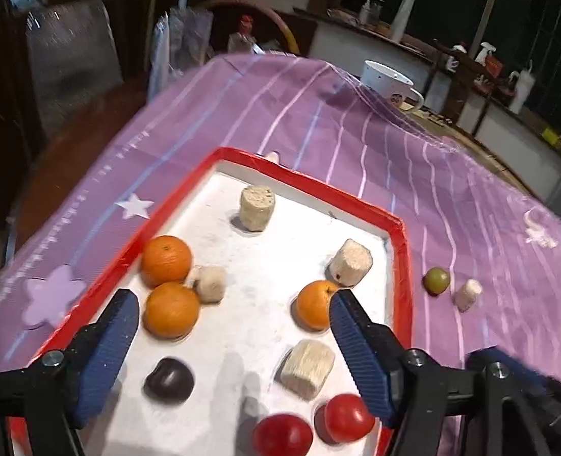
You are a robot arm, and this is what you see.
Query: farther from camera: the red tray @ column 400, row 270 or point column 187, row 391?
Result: The red tray @ column 400, row 270.
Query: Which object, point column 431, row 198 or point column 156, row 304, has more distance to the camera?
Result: Point column 431, row 198.
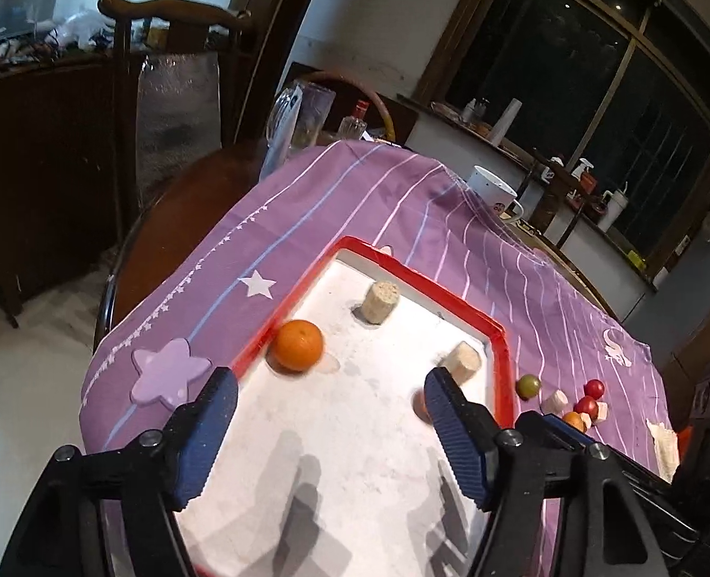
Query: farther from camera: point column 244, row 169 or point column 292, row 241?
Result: Point column 244, row 169.
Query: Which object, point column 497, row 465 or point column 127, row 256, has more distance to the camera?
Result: Point column 127, row 256.
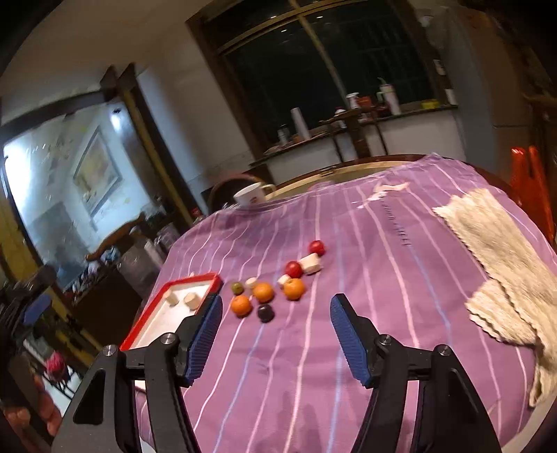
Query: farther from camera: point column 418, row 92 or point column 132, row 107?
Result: Point column 132, row 107.
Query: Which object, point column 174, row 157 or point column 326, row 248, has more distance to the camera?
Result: Point column 174, row 157.
